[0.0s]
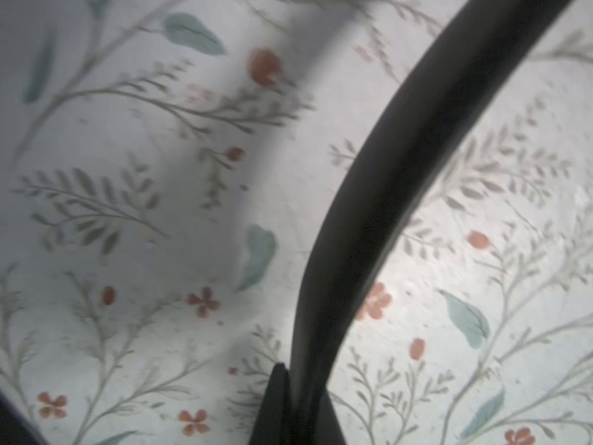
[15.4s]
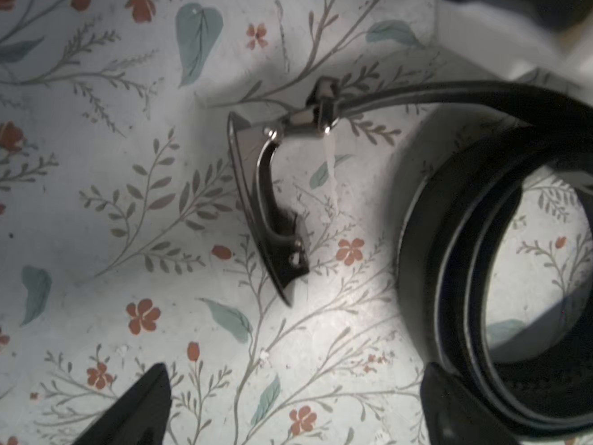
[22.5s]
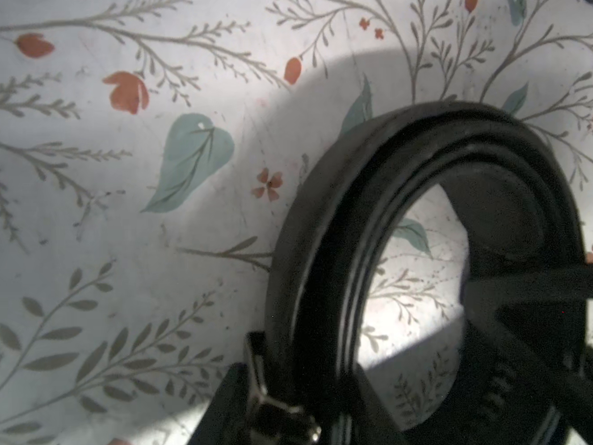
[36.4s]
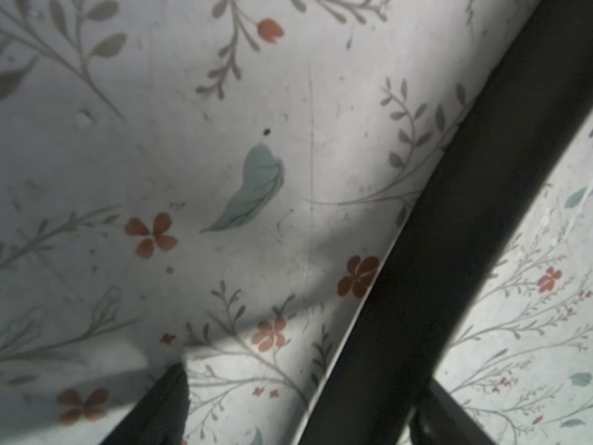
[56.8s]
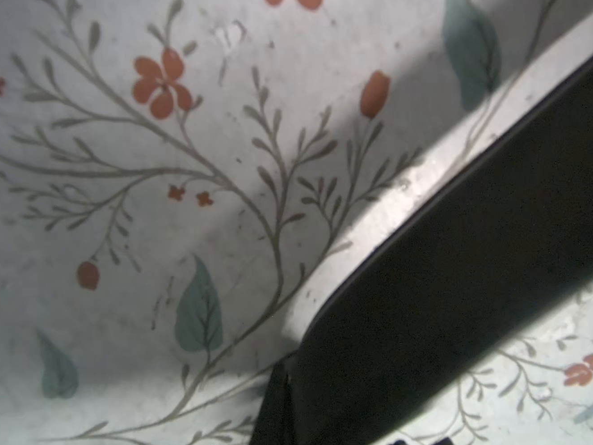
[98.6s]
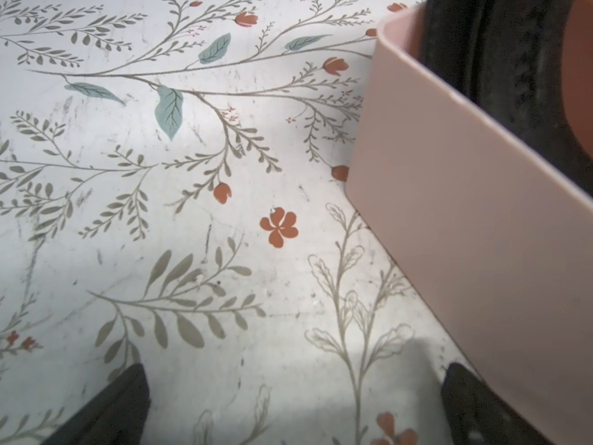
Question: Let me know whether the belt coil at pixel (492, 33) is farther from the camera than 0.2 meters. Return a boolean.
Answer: False

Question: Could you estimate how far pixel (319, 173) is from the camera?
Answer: ~0.142 meters

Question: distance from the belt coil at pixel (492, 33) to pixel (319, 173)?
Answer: ~0.081 meters

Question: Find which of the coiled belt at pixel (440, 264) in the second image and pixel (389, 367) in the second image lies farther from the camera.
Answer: Pixel (389, 367) in the second image

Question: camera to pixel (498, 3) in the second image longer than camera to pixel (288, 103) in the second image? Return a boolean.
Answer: False

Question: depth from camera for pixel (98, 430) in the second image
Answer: ~0.070 meters

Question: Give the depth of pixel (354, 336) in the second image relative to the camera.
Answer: ~0.157 meters

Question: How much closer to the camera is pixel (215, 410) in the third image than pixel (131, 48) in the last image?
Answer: 0.111 meters

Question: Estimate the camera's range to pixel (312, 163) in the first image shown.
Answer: ~0.112 meters

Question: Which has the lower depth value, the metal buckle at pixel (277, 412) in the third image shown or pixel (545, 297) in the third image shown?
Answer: The metal buckle at pixel (277, 412) in the third image shown

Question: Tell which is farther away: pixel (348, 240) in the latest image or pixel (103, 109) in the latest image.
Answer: Pixel (103, 109) in the latest image

